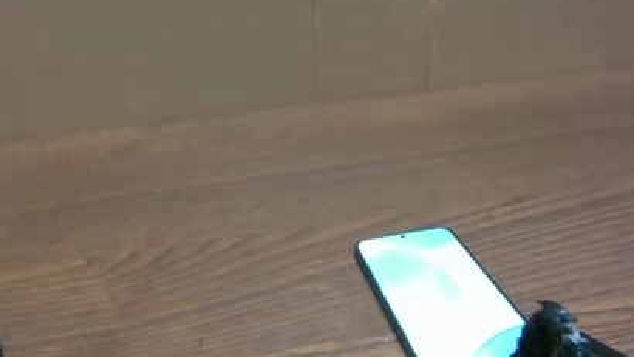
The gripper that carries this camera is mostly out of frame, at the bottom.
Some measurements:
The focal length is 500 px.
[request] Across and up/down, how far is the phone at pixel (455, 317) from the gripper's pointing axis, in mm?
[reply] 126 millimetres right, 141 millimetres down
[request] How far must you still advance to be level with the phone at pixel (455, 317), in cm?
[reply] 16.3 centimetres
